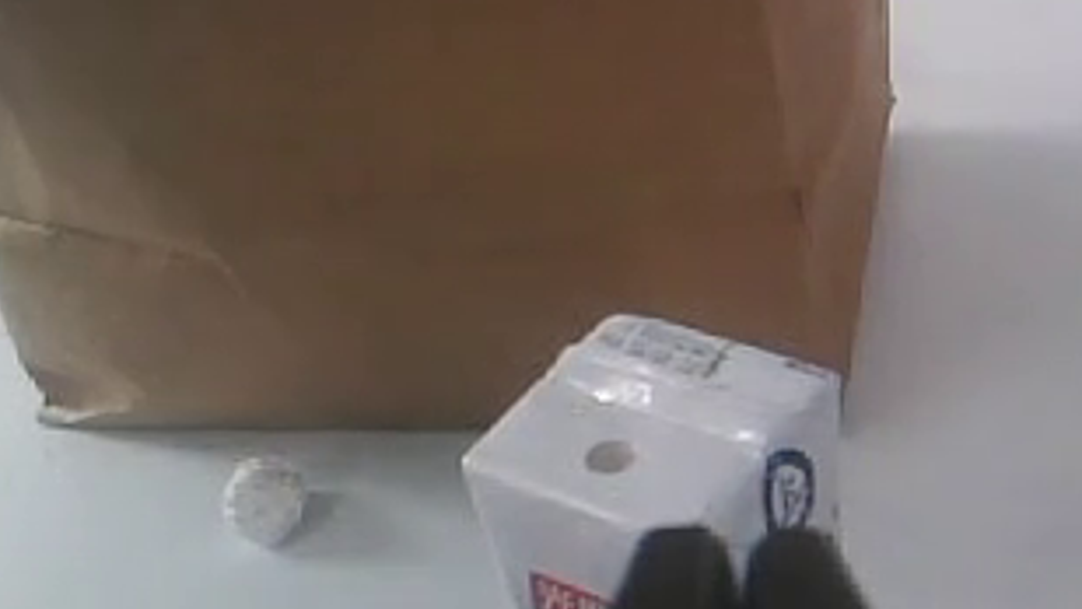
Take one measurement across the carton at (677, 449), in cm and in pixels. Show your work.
True span ≈ 5.8 cm
Edges: (497, 557), (813, 369)
Span in the image = √((813 − 497)² + (557 − 369)²) = 368 px
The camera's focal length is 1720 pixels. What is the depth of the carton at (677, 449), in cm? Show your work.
Distance = focal length × true span / span in the image = 1720 × 5.8 / 368 = 27.1 cm
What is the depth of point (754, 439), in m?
0.262
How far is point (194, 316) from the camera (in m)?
0.418
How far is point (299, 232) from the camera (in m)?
0.391
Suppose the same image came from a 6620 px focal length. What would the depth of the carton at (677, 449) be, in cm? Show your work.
Distance = focal length × true span / span in the image = 6620 × 5.8 / 368 = 104.3 cm
